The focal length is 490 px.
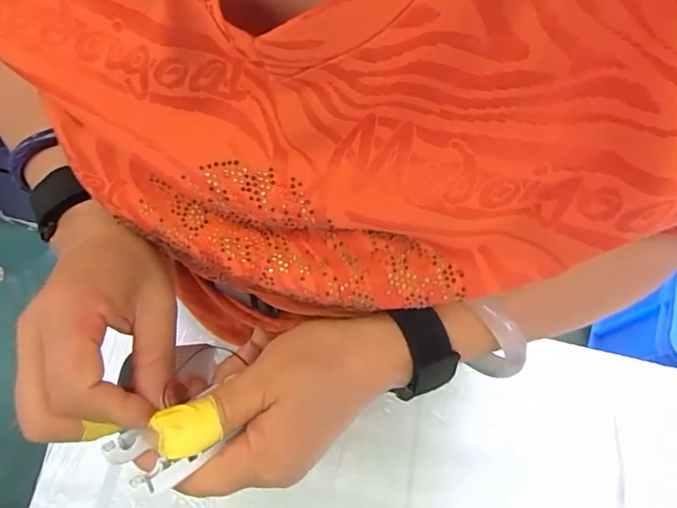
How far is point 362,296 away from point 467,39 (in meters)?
0.116

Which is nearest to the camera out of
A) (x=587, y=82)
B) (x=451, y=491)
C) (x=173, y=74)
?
(x=587, y=82)

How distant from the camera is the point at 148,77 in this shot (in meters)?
0.185

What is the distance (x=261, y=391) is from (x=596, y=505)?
361mm

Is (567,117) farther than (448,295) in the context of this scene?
No

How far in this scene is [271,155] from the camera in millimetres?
201

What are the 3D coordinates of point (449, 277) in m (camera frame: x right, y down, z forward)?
(0.047, 0.009, 0.212)

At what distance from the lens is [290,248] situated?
0.232 meters

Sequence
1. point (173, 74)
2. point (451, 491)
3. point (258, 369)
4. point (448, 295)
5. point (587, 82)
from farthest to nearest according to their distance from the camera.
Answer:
1. point (451, 491)
2. point (258, 369)
3. point (448, 295)
4. point (173, 74)
5. point (587, 82)

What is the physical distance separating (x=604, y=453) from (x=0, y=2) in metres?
0.529

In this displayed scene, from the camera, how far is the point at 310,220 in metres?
0.198

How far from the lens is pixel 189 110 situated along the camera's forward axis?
0.643ft

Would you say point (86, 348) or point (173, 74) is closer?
point (173, 74)

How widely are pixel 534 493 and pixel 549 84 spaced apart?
1.320 feet

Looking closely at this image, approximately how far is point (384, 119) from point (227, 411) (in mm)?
146

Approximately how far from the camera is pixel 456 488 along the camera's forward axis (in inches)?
17.64

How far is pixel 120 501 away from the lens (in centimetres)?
42.6

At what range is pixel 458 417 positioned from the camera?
46.4 cm

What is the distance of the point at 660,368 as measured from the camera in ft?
1.572

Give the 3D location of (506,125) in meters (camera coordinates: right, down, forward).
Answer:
(0.057, -0.044, 0.168)

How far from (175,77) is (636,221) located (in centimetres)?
17.1

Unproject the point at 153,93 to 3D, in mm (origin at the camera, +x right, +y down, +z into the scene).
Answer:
(-75, -65, 192)

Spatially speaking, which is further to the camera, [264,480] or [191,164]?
[264,480]
